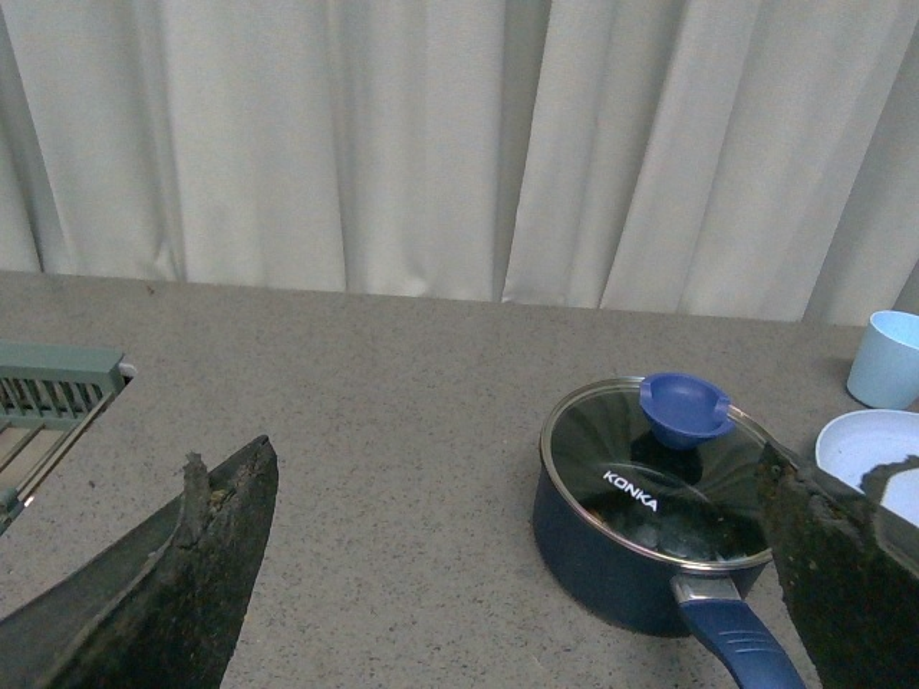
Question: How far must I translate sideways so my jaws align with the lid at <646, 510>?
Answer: 4.0 inches right

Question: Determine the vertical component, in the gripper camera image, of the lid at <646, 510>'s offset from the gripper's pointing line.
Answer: 7.2 inches down

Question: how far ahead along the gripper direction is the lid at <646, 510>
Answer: roughly 6.6 inches

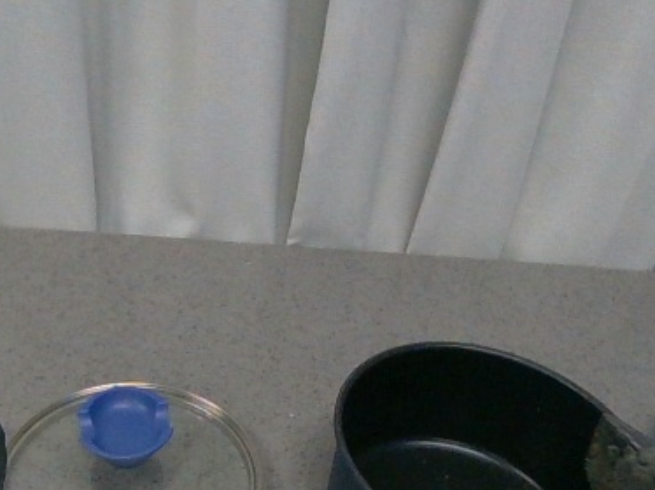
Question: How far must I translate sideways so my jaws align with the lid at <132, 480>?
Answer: 2.8 inches left

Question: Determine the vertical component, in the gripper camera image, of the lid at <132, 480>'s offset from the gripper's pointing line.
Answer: 9.9 inches down

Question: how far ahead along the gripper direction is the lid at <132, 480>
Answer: roughly 10.0 inches

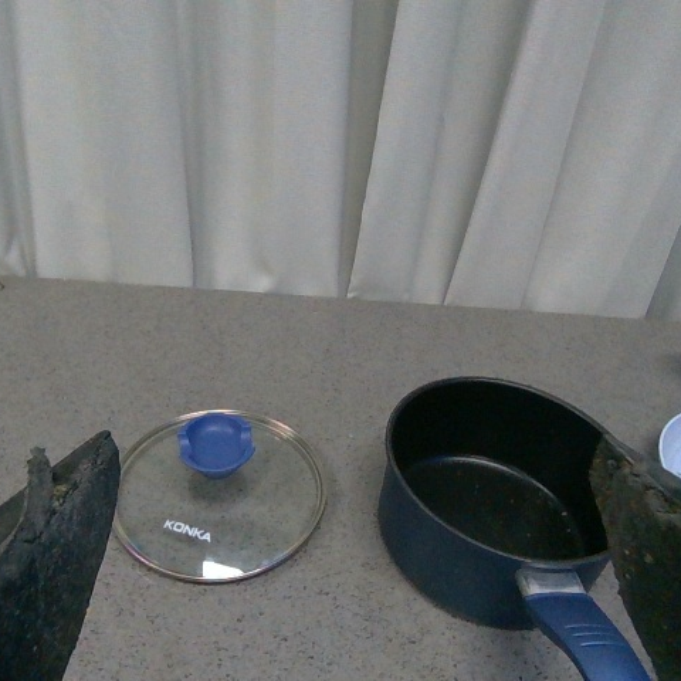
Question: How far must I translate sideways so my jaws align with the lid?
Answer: 2.8 inches left

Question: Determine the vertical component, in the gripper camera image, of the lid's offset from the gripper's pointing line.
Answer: 9.9 inches down

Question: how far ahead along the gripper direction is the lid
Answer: roughly 10.0 inches

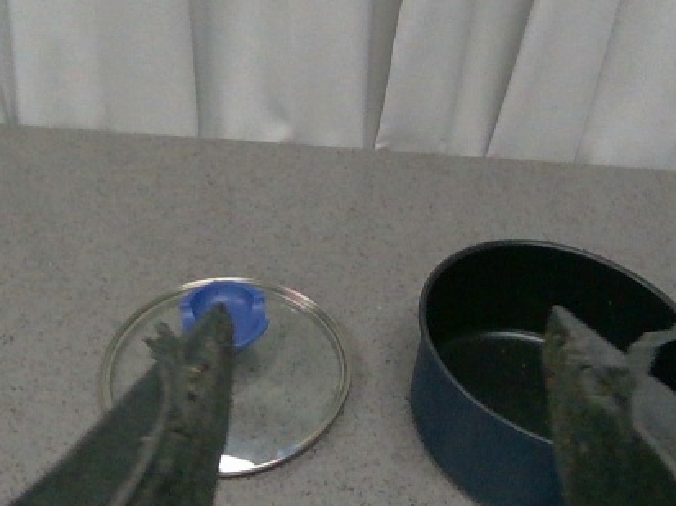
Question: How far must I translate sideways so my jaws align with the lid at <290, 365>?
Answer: 1.2 inches left

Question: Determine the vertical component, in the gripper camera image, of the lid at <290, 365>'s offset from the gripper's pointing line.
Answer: 10.0 inches down

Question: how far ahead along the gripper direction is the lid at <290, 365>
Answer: roughly 10.1 inches

